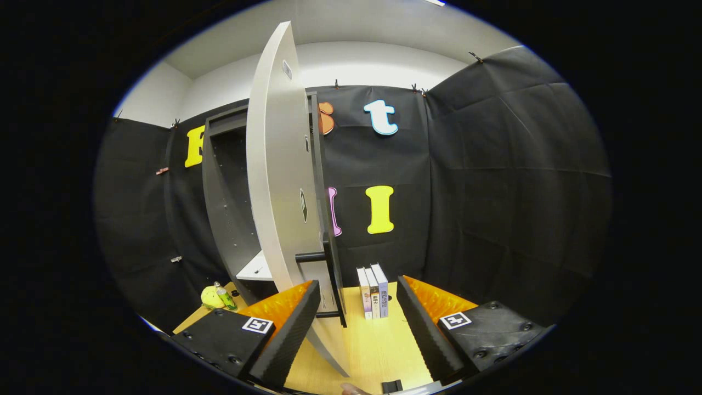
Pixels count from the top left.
Query: Distance between the tall dark shoe cabinet seen at 230,192 and the single pale shelf seen at 257,270 please
Result: ~342 millimetres
Query: Distance between the spot at pixel 263,312 and the spot at pixel 499,159 please
Result: ~850 millimetres
Query: Distance between the small bottle seen at 225,296 and the spot at pixel 397,212 please
Result: ~1053 millimetres
